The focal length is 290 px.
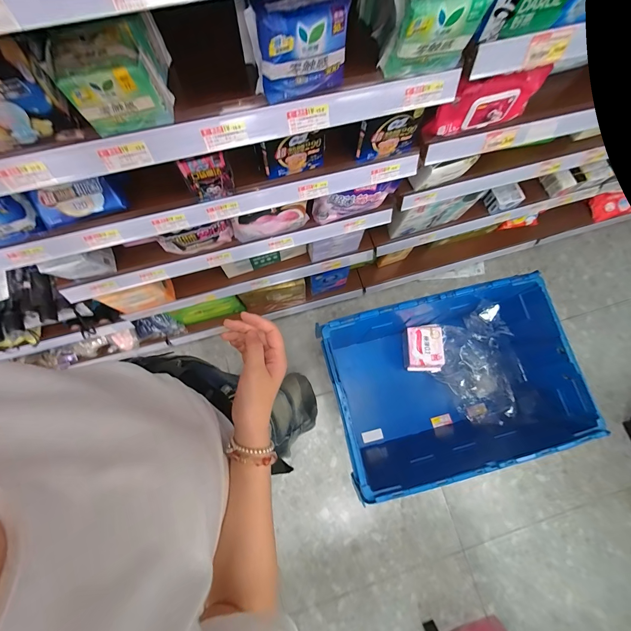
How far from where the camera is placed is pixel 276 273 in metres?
1.026

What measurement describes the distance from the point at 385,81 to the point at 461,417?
35.68 inches

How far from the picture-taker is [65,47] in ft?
1.129

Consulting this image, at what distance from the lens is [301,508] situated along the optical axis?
4.221 feet

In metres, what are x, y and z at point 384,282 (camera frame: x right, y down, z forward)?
(0.320, -0.154, 1.373)

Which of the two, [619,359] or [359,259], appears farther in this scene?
[619,359]

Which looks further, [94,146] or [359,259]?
[359,259]

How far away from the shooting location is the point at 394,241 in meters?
1.061

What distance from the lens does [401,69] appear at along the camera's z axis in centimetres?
42.8

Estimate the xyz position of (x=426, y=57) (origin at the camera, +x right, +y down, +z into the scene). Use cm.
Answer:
(15.7, -36.5, 41.6)

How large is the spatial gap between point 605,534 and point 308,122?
1874mm

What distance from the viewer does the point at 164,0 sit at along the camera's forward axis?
0.907ft

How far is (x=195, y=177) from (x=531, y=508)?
176.2cm

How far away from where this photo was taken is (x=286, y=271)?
1032 mm

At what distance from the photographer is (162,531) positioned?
189mm

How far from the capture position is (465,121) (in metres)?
0.561

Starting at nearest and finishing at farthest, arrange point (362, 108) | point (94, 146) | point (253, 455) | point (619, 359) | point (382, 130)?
point (253, 455)
point (94, 146)
point (362, 108)
point (382, 130)
point (619, 359)

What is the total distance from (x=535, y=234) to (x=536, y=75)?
1059 mm

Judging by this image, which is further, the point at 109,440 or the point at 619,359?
the point at 619,359

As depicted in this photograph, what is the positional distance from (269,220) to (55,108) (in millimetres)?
398

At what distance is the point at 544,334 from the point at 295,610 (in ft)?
4.708

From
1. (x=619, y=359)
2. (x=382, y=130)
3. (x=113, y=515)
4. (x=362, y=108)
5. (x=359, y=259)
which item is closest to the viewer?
(x=113, y=515)

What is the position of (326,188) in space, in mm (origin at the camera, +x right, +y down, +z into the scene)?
(23, -270, 626)
